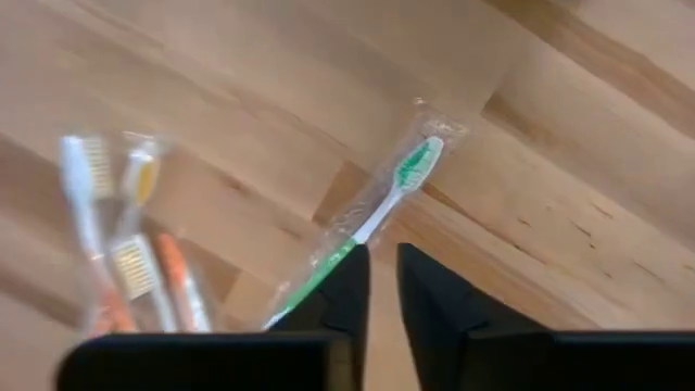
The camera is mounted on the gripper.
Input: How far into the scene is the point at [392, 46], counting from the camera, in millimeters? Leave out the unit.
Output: 164
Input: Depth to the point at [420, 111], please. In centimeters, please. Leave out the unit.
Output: 16.9
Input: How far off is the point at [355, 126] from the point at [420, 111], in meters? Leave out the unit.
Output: 0.032
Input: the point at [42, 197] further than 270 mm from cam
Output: No
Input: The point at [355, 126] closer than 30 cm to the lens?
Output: Yes
